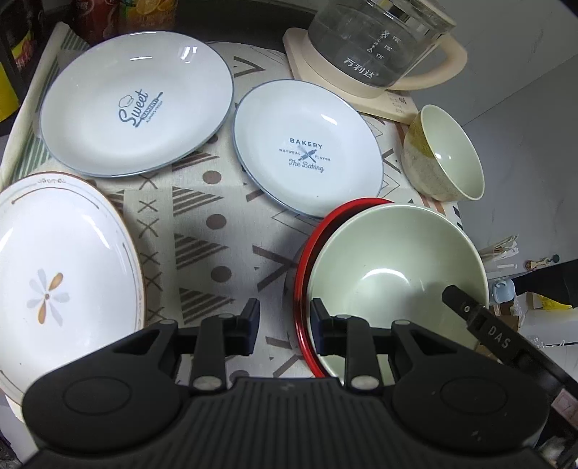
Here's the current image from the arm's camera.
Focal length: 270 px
Prompt: Locate the red plate and estimate the distance from the camera (inches).
Response: (x=302, y=285), 6.7 inches

